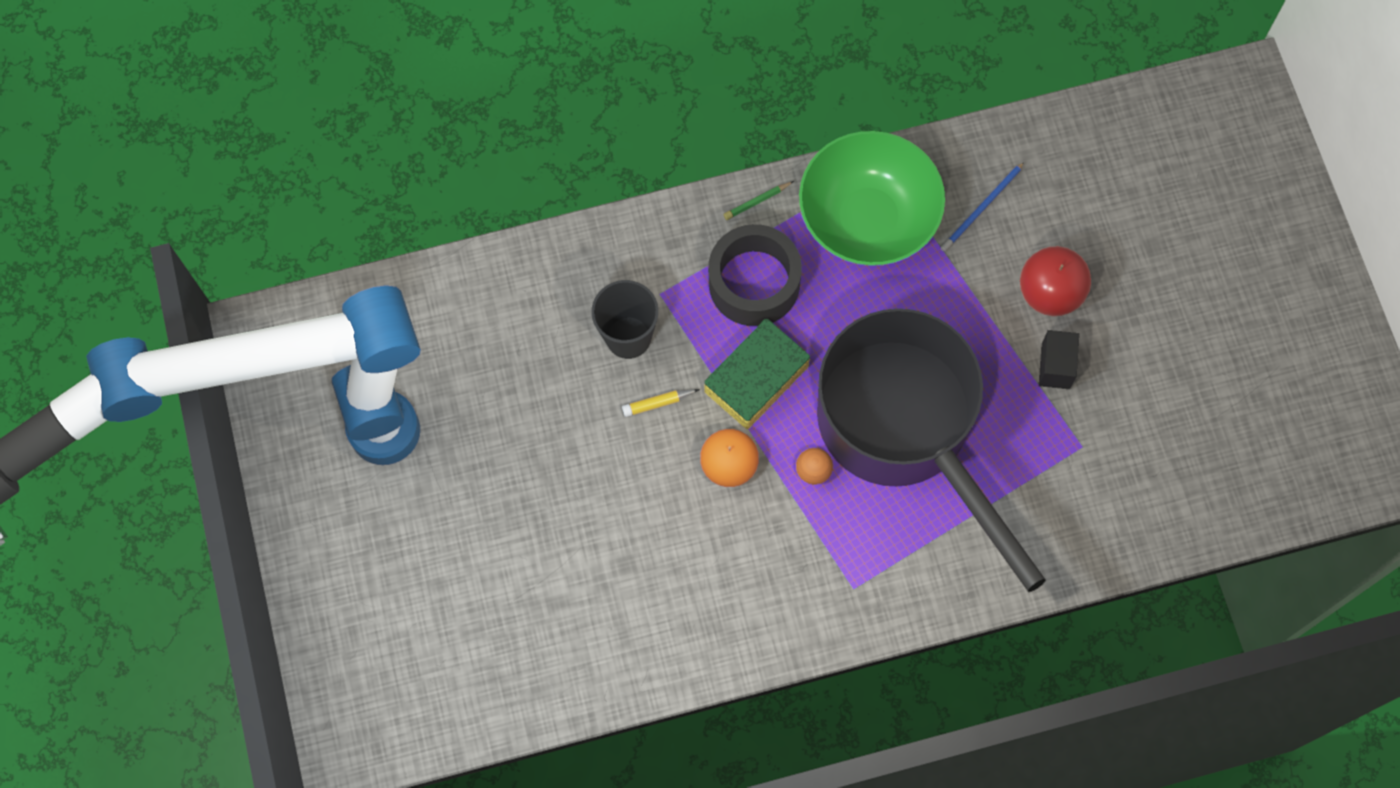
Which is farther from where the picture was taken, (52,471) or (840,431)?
(52,471)

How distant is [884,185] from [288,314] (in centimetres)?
67.7

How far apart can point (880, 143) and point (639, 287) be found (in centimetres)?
32.4

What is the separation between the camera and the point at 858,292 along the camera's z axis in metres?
2.17

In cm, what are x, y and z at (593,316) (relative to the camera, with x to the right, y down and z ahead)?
(-11.2, -8.2, 207.6)

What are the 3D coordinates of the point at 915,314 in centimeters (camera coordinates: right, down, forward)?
(22.6, -8.3, 206.1)

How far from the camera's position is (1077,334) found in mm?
2101

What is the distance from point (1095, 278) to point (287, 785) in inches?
39.91

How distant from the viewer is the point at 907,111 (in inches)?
127.36

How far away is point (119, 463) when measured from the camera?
3065 millimetres

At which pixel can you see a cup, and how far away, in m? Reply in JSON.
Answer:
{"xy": [625, 317], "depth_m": 2.158}

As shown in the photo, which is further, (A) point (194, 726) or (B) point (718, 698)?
(A) point (194, 726)

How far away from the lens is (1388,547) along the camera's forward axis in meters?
2.31

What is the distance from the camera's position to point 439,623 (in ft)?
6.76

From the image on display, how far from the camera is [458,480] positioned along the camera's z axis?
210.8cm

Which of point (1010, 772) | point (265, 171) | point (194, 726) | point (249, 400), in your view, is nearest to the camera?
point (1010, 772)

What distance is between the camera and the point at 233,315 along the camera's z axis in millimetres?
2170

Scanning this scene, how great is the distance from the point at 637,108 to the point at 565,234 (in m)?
1.09
